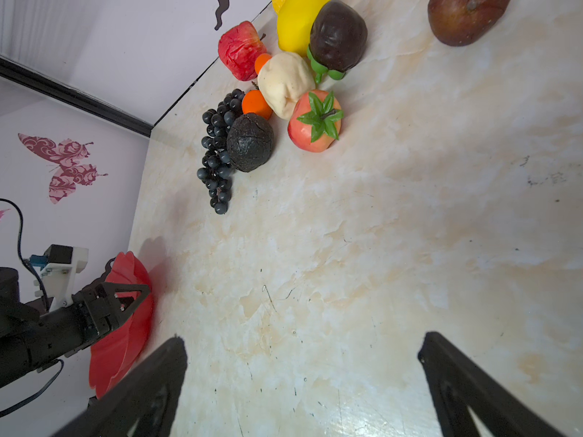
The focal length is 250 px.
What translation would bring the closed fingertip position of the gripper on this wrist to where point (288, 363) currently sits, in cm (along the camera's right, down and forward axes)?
(-0.8, 9.1, 16.0)

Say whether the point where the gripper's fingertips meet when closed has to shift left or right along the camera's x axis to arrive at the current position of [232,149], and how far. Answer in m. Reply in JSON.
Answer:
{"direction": "left", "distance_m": 0.082}

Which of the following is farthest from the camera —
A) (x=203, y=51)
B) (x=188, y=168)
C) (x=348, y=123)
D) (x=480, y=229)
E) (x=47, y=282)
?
(x=203, y=51)

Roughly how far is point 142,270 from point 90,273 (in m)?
0.304

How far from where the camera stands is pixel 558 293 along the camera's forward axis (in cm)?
13.4

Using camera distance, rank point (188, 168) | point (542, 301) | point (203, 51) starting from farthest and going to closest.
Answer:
point (203, 51), point (188, 168), point (542, 301)

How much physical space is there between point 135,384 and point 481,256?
7.75 inches

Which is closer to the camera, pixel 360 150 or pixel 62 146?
pixel 360 150

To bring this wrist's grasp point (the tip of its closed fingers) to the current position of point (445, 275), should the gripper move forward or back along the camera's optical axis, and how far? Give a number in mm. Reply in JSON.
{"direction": "forward", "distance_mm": 78}

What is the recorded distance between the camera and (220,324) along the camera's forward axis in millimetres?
350

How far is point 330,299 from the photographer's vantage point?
237 mm

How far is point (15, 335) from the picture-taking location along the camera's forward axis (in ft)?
1.016

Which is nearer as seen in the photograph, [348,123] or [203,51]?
[348,123]

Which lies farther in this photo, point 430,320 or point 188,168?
point 188,168

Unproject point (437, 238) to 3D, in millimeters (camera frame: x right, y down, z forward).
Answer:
(112, 14, 182)

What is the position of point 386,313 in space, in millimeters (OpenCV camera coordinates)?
(78, 72, 199)

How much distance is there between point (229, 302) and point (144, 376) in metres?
0.277

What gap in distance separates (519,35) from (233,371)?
41.1 centimetres

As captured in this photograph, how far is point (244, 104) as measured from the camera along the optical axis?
351 mm

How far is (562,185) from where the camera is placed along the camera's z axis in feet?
0.459

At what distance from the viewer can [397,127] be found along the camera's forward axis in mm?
222

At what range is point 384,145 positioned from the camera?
228mm

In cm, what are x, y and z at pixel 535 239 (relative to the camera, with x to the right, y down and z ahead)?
(15.2, 1.2, 14.5)

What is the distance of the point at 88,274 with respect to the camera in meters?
0.696

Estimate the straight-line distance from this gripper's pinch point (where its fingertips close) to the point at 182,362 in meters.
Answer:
0.048

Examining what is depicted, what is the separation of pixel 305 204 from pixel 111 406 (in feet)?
0.769

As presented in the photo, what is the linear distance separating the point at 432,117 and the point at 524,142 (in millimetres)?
67
